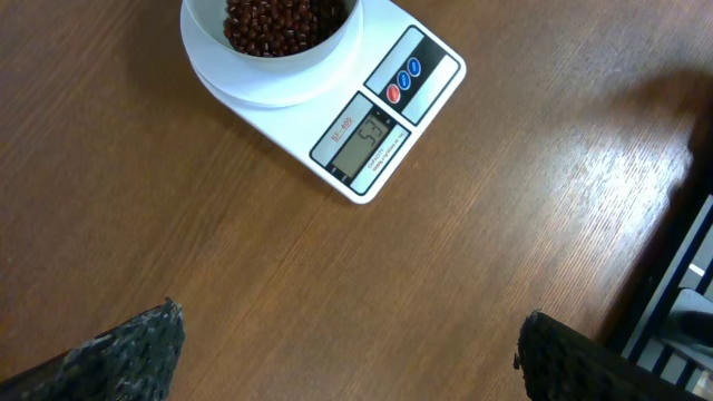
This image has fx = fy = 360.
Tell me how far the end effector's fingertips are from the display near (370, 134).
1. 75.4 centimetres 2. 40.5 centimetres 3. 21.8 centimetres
3

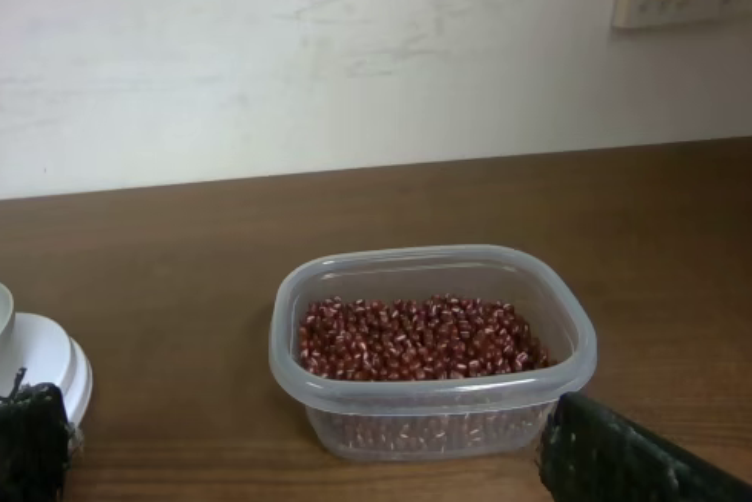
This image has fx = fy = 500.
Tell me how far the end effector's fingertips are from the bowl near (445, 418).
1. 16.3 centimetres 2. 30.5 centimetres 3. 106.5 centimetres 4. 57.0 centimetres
1

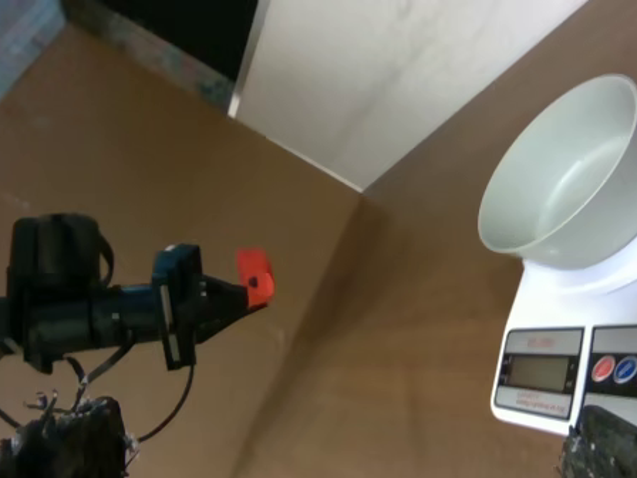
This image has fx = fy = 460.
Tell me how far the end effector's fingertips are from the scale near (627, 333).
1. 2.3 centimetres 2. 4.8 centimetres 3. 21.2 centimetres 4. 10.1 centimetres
3

